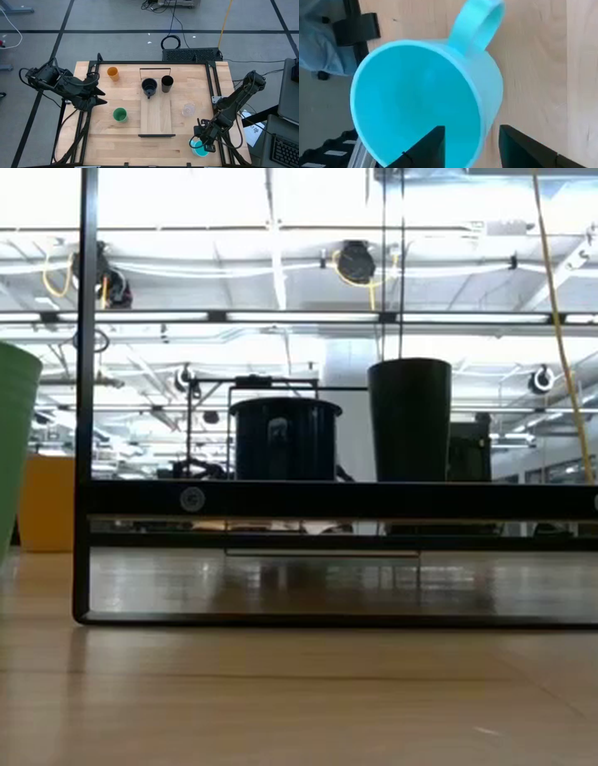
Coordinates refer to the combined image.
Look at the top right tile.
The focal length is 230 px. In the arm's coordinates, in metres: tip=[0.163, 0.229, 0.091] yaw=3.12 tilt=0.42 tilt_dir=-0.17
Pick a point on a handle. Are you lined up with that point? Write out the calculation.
Handle: at (478, 12)
Where the gripper would land: (482, 120)
Gap right in the picture ≈ -0.005 m
Gap up in the picture ≈ 0.057 m
Picture right, in the arm's axes = (cos(yaw), sin(yaw)) = (cos(3.12), sin(3.12)) = (-1.000, 0.022)
Picture up, in the arm's axes = (-sin(yaw), cos(yaw)) = (-0.022, -1.000)
Move = gap right × picture right + gap up × picture up = -0.005 × (-1.000, 0.022) + 0.057 × (-0.022, -1.000) = (0.004, -0.057) m
Target = tip + move = (0.163, 0.229) + (0.004, -0.057) = (0.167, 0.172) m
Length of the move = √(0.004² + (-0.057)²) = 0.057 m
Lined up (within 0.02 m)? 0.057 ≥ 0.02, so no
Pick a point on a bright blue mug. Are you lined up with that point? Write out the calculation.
Bright blue mug: at (428, 101)
Where the gripper would land: (482, 120)
Gap right in the picture ≈ -0.052 m
Gap up in the picture ≈ -0.006 m (as if seen from straight overhead; perspective puts the point's pixel above the landing spot)
Picture right, in the arm's axes = (cos(yaw), sin(yaw)) = (cos(3.12), sin(3.12)) = (-1.000, 0.022)
Picture up, in the arm's axes = (-sin(yaw), cos(yaw)) = (-0.022, -1.000)
Move = gap right × picture right + gap up × picture up = -0.052 × (-1.000, 0.022) + (-0.006) × (-0.022, -1.000) = (0.052, 0.005) m
Target = tip + move = (0.163, 0.229) + (0.052, 0.005) = (0.215, 0.234) m
Length of the move = √(0.052² + 0.005²) = 0.052 m
Lined up (within 0.02 m)? 0.052 ≥ 0.02, so no
